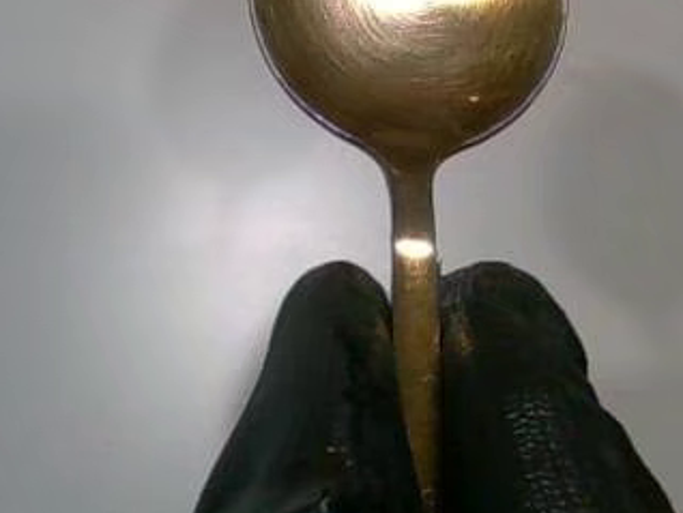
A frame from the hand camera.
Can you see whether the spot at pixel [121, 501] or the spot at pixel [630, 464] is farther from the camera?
spot at pixel [121, 501]
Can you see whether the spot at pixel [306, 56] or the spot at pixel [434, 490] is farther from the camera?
spot at pixel [306, 56]
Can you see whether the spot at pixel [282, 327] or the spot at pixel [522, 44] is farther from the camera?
spot at pixel [522, 44]
